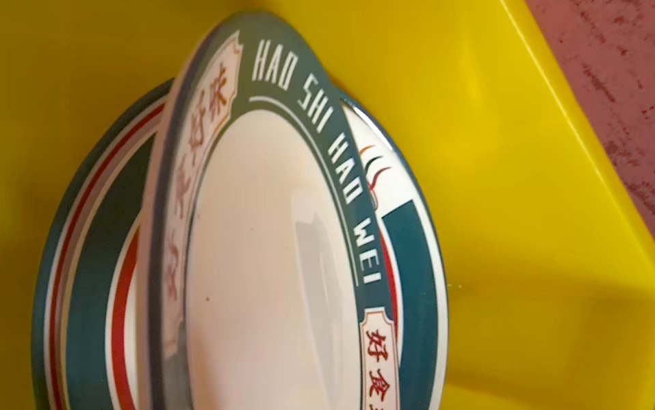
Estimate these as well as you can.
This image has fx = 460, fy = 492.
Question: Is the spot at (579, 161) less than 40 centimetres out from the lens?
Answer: Yes

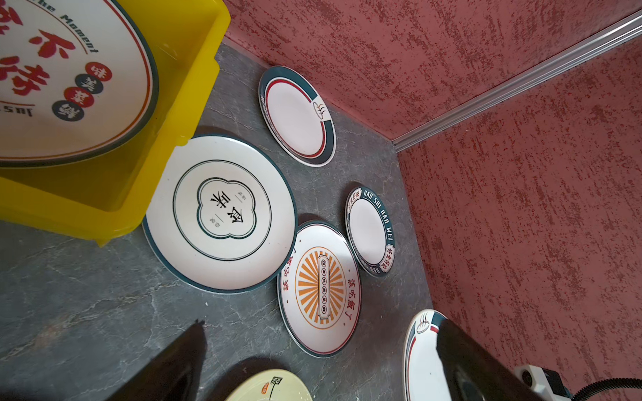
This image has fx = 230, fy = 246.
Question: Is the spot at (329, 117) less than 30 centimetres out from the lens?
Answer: No

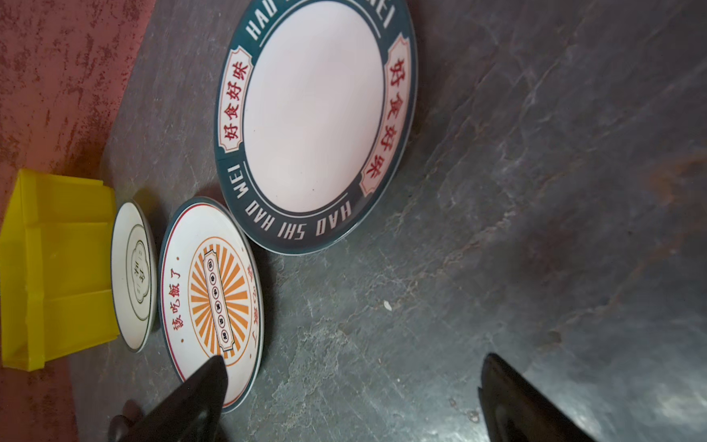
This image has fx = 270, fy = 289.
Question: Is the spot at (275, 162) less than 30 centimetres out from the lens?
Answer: Yes

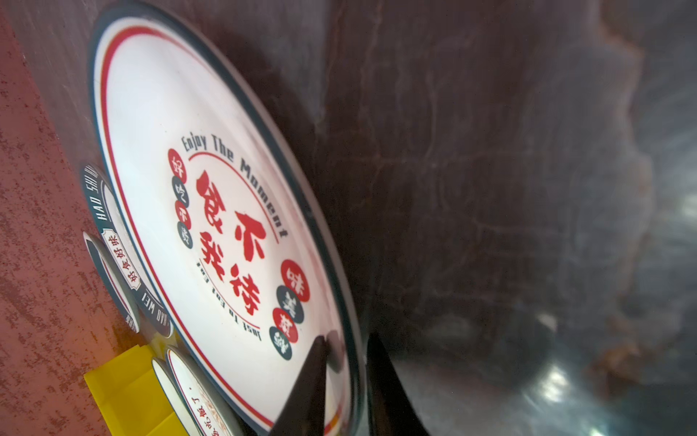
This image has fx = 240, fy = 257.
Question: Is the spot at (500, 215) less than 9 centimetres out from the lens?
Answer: Yes

